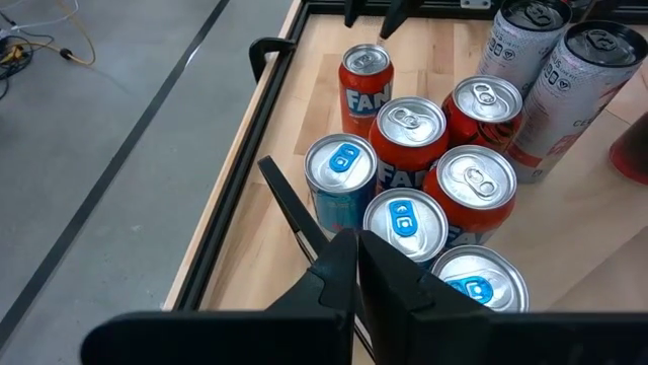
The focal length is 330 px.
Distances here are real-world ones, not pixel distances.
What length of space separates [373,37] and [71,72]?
2.21 m

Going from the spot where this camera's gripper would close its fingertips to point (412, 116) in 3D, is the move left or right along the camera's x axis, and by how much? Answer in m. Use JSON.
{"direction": "right", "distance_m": 0.059}

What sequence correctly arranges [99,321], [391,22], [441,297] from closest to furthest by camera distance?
[441,297] < [391,22] < [99,321]

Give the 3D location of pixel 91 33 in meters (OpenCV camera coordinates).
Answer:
(-1.580, -1.017, 2.178)

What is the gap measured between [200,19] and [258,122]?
2062 millimetres

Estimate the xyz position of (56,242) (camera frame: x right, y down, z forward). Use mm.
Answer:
(-1151, 243, 1379)

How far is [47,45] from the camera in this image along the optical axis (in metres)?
2.15

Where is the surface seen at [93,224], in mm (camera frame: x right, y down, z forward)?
(-1011, 169, 1409)

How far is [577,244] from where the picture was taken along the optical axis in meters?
0.32

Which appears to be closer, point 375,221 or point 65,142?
point 375,221

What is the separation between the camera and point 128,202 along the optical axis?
1450 mm

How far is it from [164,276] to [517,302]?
1.33m

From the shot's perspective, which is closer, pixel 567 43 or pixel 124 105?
pixel 567 43

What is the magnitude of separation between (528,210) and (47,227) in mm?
1806

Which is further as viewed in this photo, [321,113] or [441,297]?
[321,113]

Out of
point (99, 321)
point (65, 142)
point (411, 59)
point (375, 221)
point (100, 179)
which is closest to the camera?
point (375, 221)

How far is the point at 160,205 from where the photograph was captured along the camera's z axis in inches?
56.10

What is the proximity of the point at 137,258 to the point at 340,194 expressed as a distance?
136.4cm

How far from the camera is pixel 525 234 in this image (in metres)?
0.33

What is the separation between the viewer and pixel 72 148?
1.66m

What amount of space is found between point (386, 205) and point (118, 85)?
2.15 metres

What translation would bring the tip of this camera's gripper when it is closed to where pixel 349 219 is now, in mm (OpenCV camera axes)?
(7, 6, 137)

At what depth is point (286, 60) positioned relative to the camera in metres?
0.55

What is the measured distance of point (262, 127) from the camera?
484 millimetres

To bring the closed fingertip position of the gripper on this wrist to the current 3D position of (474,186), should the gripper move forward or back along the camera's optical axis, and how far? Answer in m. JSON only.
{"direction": "forward", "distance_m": 0.117}

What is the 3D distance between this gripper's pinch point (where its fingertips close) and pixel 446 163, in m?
0.15

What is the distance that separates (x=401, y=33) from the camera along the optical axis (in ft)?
1.91
